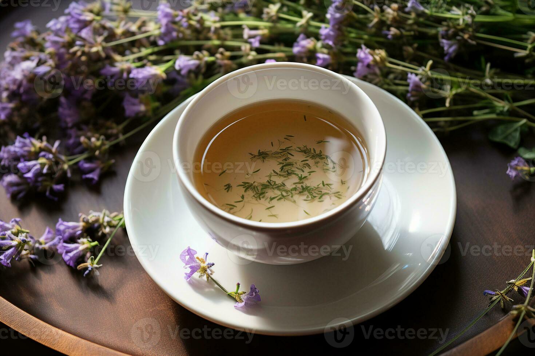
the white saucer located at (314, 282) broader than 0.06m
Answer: yes
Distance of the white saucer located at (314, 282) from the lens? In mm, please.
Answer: about 323mm
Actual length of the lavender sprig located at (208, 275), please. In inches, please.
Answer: about 1.6in
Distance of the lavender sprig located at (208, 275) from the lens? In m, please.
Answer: about 0.321m
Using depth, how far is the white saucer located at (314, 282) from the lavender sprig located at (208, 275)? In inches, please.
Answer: about 1.9in
